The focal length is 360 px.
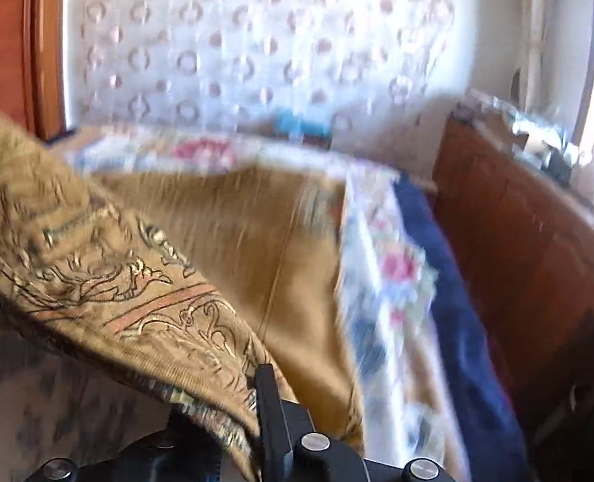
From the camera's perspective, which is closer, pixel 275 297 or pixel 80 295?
pixel 80 295

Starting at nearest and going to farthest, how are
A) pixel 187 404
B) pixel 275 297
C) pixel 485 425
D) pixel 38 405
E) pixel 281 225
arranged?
pixel 187 404
pixel 38 405
pixel 275 297
pixel 281 225
pixel 485 425

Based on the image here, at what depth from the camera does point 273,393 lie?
0.092 meters

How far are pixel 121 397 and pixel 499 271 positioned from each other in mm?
1509

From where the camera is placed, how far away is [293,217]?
0.277m

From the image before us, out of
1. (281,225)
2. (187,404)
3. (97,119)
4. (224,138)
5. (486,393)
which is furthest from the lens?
(97,119)

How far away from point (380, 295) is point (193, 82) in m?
2.041

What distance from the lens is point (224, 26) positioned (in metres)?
1.752

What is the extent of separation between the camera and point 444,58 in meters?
1.786

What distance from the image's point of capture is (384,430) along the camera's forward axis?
0.561ft

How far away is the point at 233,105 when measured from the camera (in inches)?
79.09

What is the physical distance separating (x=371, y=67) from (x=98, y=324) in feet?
6.919

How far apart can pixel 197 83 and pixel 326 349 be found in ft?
6.932

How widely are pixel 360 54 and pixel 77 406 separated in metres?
2.102

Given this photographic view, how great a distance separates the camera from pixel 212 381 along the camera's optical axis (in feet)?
0.266

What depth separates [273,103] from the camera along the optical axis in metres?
2.005

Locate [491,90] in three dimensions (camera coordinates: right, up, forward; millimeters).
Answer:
(1265, 972, 1863)

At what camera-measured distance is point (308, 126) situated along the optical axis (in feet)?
6.405

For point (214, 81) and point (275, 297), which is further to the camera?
point (214, 81)

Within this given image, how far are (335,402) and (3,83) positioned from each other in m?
1.452

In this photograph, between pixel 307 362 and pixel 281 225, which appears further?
pixel 281 225

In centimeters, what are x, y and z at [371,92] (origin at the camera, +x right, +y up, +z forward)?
(45.7, 86.9, 192.3)

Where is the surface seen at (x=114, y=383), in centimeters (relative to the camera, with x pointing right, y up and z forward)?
(-9.3, -7.3, 15.4)
